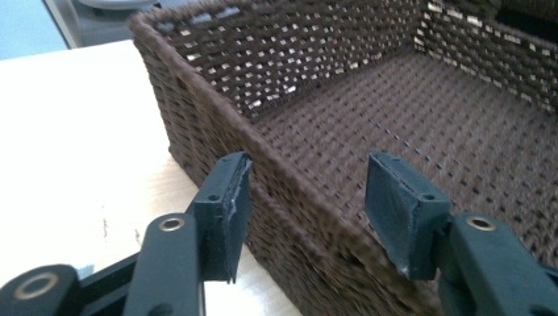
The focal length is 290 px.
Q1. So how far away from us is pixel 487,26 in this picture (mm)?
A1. Depth: 354 mm.

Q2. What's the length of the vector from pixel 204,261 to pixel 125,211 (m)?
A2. Approximately 0.181 m.

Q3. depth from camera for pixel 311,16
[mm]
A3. Pixel 311,16 sits about 283 mm away.

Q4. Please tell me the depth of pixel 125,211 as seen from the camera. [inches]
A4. Close to 8.8 in.

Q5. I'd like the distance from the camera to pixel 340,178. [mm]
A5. Approximately 251 mm.

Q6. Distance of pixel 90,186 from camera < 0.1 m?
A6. no

